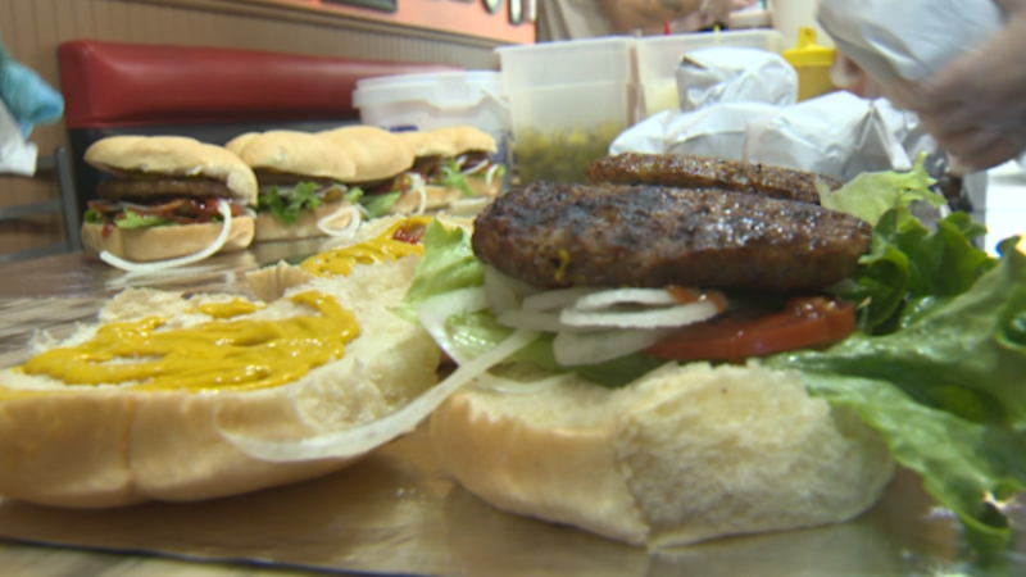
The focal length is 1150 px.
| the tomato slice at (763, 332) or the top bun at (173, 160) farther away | top bun |
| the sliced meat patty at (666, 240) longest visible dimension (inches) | 3.9 |
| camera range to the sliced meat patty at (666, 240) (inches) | 11.3 |
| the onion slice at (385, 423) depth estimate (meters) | 0.289 |
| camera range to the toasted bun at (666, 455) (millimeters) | 274 |
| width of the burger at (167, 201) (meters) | 0.116 |
